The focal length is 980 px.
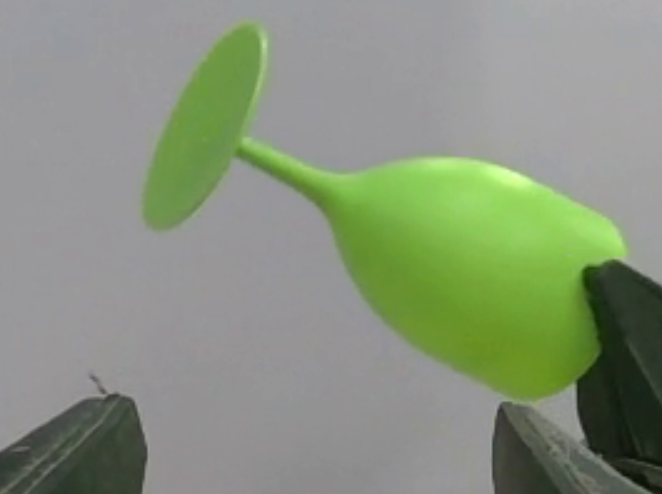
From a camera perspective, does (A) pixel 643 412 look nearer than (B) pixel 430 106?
Yes

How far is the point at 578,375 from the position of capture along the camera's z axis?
0.36m

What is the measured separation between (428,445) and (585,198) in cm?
24.2

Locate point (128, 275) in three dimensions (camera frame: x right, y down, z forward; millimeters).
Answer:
(-175, 26, 849)

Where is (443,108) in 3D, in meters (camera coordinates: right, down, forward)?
(0.092, -0.113, 0.809)

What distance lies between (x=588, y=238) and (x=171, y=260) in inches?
21.03

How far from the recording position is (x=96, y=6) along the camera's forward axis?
84.7cm

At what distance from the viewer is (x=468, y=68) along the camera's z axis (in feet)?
2.64

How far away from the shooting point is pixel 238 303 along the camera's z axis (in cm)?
83.5

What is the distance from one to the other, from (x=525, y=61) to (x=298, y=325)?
0.29 m

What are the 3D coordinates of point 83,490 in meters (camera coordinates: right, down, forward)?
(-0.030, 0.030, 0.118)

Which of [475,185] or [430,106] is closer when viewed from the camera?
[475,185]

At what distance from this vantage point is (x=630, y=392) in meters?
0.35

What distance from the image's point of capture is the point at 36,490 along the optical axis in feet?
0.33

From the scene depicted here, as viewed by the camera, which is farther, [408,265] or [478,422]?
[478,422]

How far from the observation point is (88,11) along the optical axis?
848 mm

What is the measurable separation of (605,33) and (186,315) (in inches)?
16.45

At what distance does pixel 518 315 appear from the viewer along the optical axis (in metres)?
0.34

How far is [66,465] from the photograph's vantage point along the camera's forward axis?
4.37 inches

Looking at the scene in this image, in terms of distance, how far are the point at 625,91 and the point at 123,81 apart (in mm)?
418
